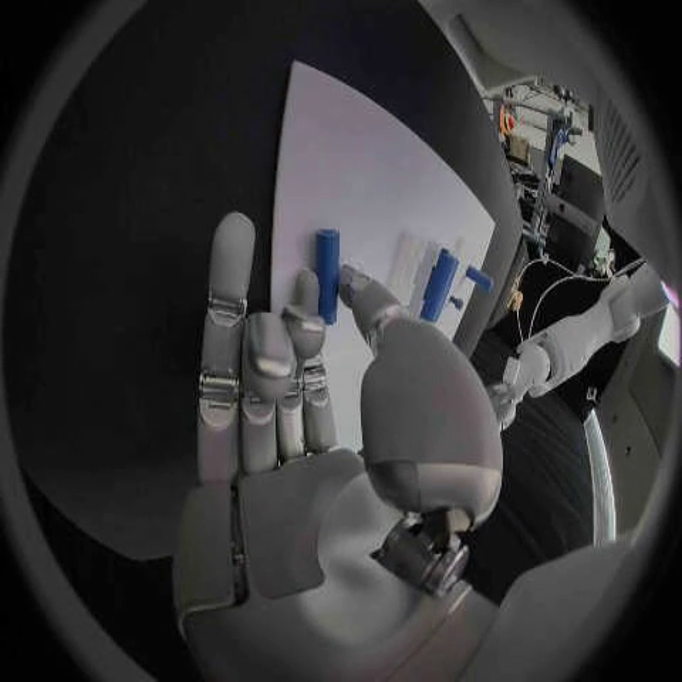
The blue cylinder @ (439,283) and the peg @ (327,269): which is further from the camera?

the blue cylinder

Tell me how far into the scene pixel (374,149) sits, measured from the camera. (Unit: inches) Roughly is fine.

about 4 inches

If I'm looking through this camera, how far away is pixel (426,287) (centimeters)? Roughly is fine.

about 18 centimeters

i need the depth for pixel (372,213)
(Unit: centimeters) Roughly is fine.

about 13 centimeters

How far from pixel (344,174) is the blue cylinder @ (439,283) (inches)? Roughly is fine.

about 5 inches

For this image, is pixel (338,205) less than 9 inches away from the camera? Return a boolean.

true

